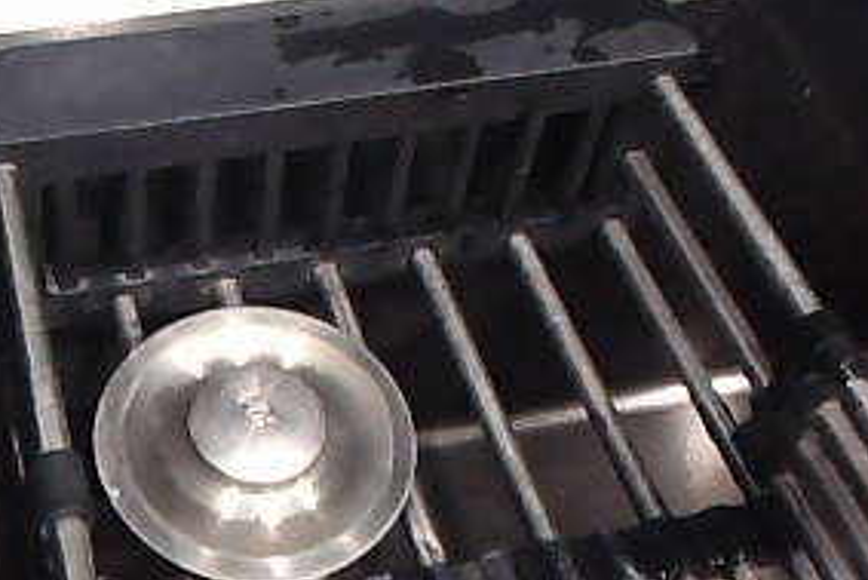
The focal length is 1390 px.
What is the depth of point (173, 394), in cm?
37.8
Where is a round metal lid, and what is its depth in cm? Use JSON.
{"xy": [253, 434], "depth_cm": 36.6}
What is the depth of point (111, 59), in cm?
38.3
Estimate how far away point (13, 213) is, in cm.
35.5
